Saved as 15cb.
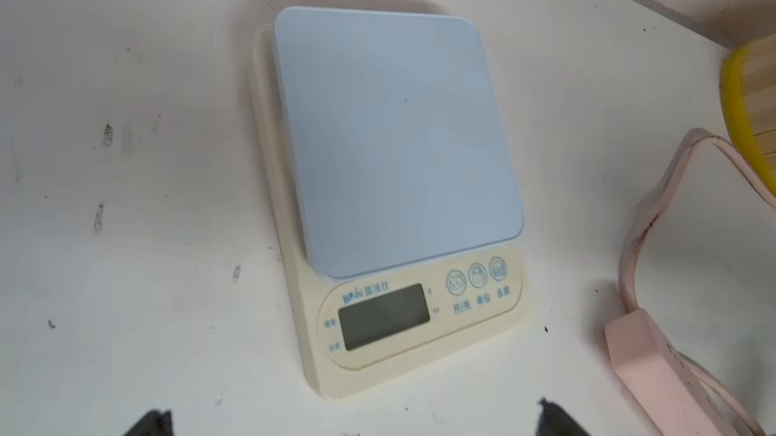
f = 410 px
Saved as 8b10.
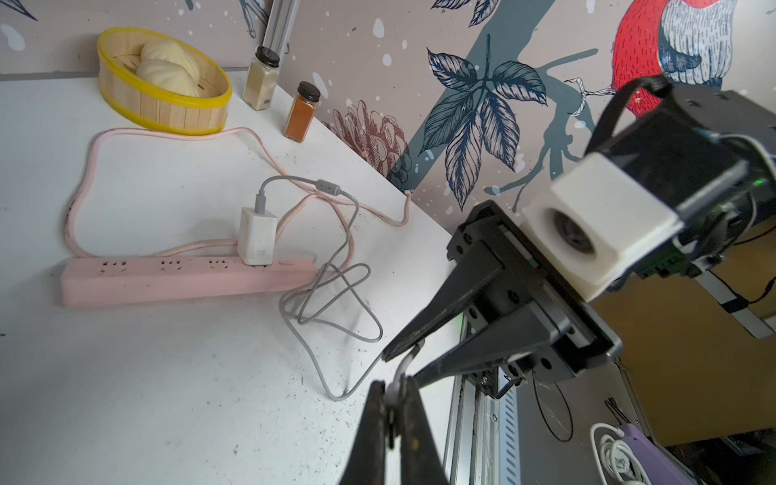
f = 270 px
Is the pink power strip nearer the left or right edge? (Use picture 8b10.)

Left

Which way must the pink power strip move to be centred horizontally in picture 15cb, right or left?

Left

